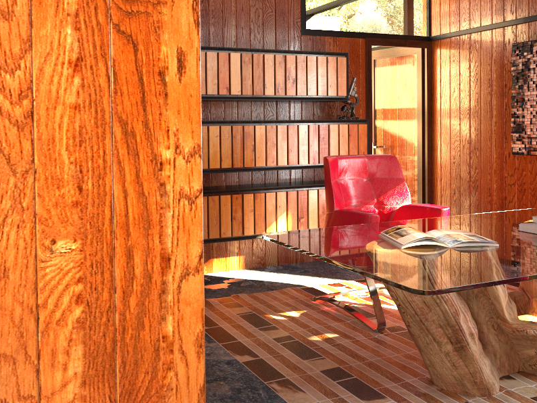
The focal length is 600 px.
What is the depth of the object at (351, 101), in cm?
499.7
